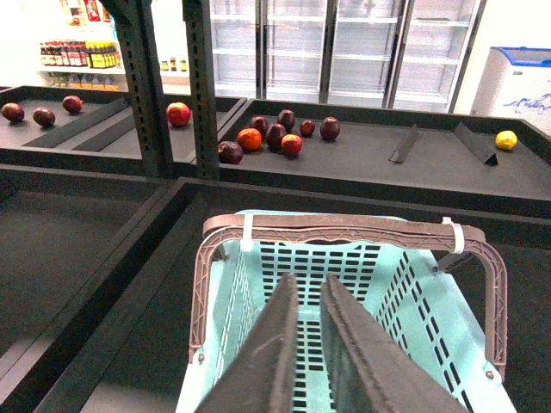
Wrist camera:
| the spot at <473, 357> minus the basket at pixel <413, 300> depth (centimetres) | -12.7 |
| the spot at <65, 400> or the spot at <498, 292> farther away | spot at <65, 400> |
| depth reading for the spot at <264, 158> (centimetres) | 119.3 |
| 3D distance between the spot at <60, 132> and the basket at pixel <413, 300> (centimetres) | 142.2 |
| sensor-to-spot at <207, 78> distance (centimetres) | 76.3 |
